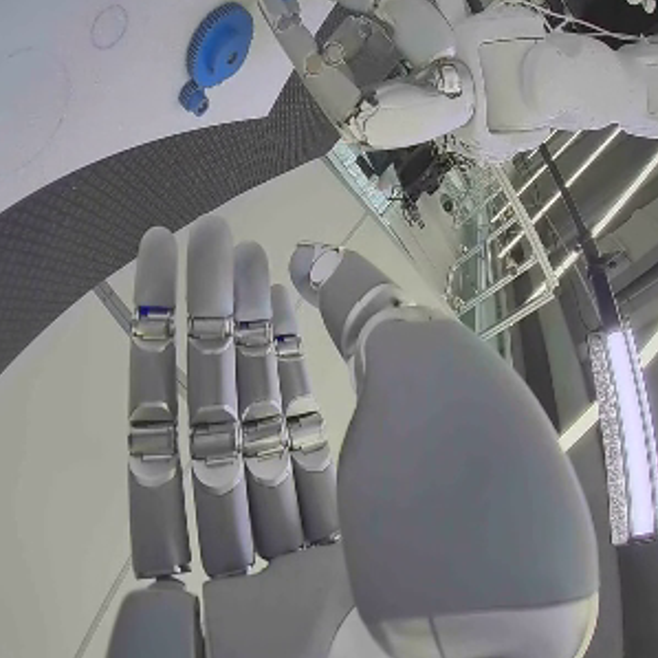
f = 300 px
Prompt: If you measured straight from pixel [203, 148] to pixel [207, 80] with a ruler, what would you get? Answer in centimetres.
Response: Approximately 11.0 cm.

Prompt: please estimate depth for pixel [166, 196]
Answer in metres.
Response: About 0.300 m.

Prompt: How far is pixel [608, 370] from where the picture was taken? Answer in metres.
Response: Depth: 0.431 m.

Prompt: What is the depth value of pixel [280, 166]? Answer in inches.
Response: Pixel [280, 166] sits about 21.4 in away.

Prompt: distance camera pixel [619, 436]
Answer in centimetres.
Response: Its depth is about 37.2 cm.

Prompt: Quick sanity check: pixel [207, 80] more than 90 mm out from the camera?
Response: yes

